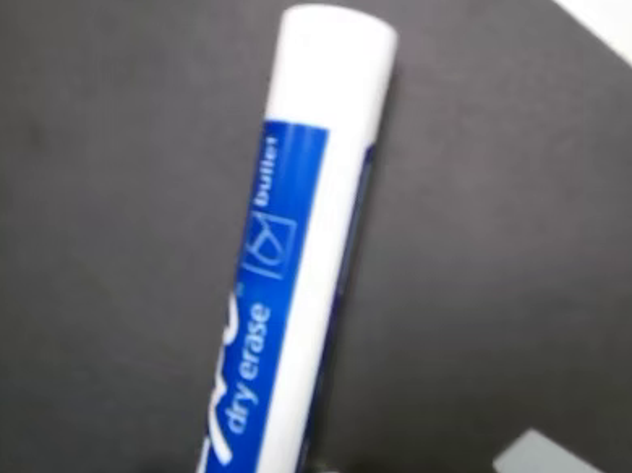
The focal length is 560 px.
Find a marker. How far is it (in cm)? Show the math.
Location: (295, 281)
Edges: (229, 308), (331, 327)
Apparent span = √((331 - 229)² + (327 - 308)²) = 104 px
True span ≈ 1.6 cm
Depth = focal length × true span / apparent span = 560 × 1.6 / 104 = 8.6 cm
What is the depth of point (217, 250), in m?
0.10
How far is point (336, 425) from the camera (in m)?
0.10
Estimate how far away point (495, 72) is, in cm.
8.8
